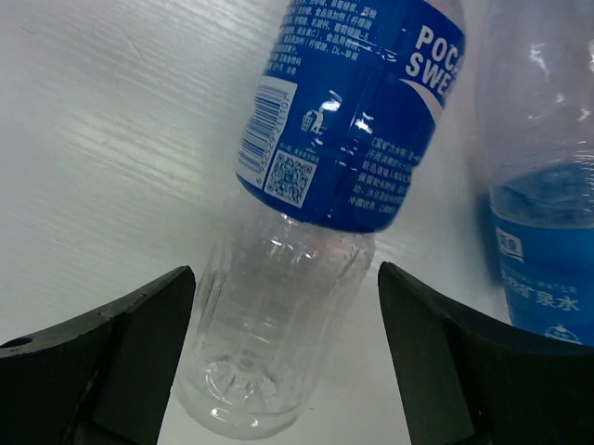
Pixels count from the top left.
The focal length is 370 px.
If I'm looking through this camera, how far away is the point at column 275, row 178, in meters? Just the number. 0.117
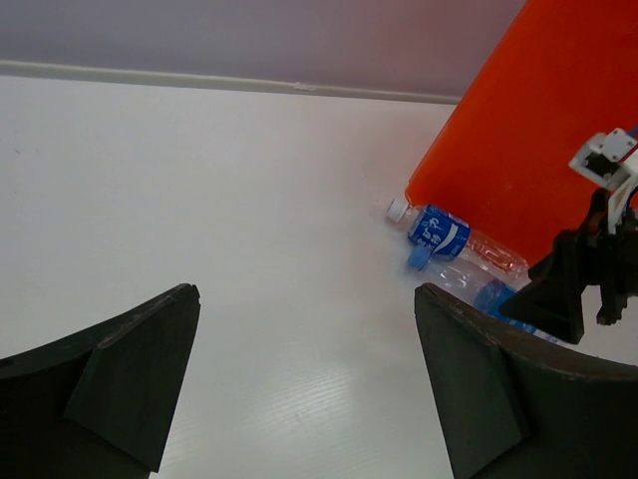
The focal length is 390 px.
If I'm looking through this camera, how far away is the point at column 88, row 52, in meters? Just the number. 0.564
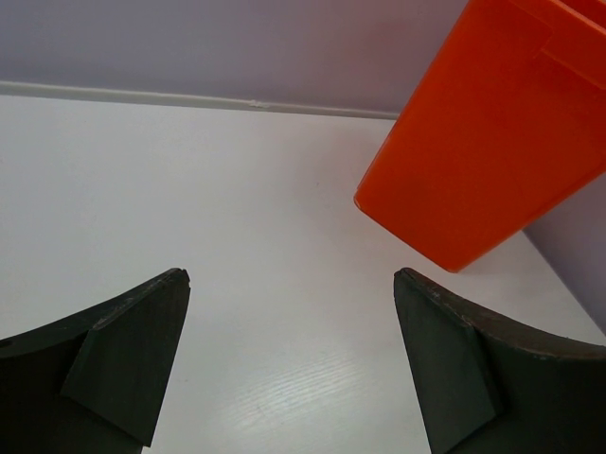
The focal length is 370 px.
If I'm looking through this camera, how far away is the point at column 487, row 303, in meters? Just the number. 0.621
